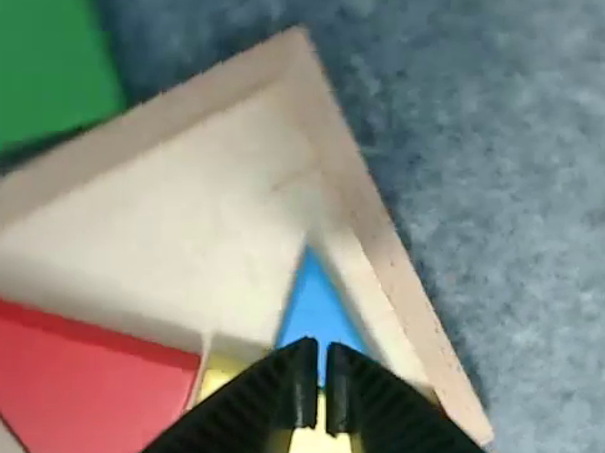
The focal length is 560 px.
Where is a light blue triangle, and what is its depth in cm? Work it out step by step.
Location: (318, 315)
Edges: (277, 338), (342, 302)
Size in the image = √((342 − 277)² + (338 − 302)²) = 74 px
Physical size ≈ 2.0 cm
Distance = focal length × physical size ÷ size in the image = 560 × 2.0 ÷ 74 = 15.1 cm
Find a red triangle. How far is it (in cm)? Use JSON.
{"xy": [85, 393], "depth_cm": 14.3}
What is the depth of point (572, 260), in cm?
15.8
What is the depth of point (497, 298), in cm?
15.9
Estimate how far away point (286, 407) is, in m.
0.108
